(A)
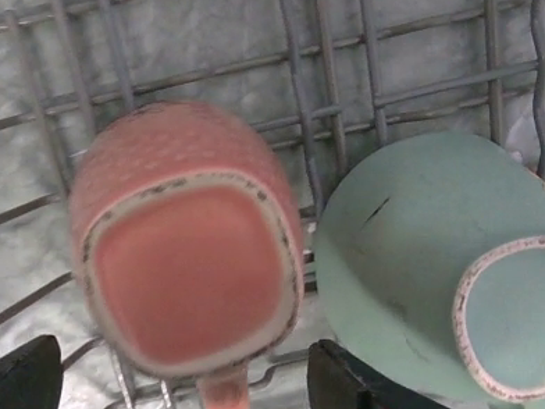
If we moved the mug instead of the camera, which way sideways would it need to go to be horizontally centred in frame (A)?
left
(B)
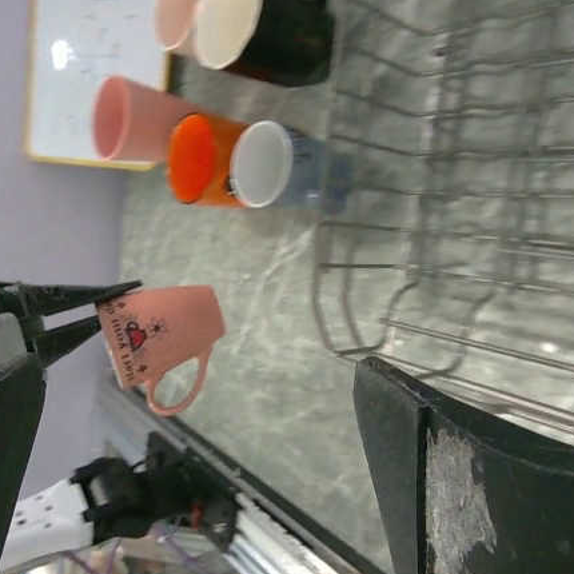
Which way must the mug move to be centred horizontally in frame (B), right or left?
right
